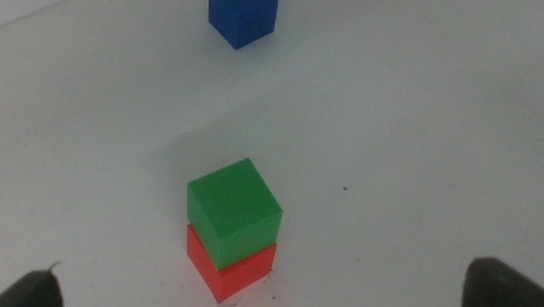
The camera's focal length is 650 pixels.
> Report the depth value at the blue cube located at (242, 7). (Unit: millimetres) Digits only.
626
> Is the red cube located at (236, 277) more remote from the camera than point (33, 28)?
no
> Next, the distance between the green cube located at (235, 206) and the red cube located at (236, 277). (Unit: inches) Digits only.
3.0
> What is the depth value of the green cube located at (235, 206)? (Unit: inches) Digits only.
17.2
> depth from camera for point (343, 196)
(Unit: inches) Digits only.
22.6
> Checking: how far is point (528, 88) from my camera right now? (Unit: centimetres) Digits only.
65.9
